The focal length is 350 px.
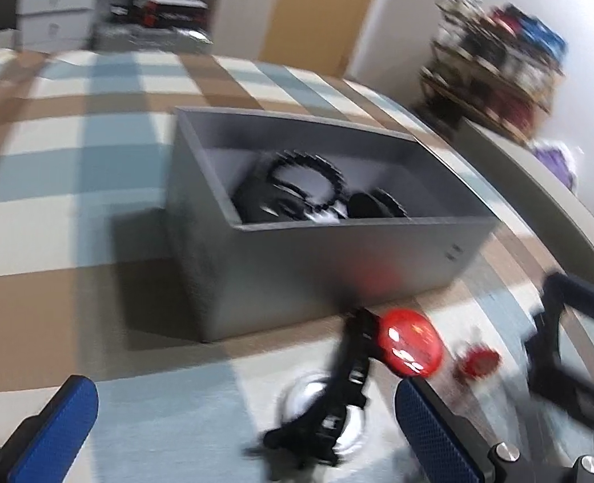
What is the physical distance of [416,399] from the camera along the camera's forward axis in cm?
9.4

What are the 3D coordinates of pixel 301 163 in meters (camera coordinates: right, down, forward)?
(0.003, -0.044, 0.197)

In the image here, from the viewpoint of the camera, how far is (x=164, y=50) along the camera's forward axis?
1.188 m

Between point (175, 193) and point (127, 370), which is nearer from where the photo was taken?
point (127, 370)

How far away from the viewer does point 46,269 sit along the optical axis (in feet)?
0.455

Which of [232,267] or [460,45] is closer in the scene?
[232,267]

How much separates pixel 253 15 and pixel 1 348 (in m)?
1.737

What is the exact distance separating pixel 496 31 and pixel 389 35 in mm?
1029

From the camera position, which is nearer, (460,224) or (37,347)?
(37,347)

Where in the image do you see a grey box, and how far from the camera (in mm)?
[337,267], 145 mm

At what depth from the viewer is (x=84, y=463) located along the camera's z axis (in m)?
0.087

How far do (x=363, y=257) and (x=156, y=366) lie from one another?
0.097m

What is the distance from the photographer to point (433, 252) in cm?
18.0

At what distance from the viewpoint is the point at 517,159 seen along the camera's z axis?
53.1 centimetres

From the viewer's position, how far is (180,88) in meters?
0.360

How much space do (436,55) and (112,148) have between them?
1.887m

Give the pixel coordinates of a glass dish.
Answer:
(299,398)

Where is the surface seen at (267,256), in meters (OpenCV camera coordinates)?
(-0.010, 0.005, 0.119)

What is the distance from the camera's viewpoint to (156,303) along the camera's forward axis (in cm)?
14.9
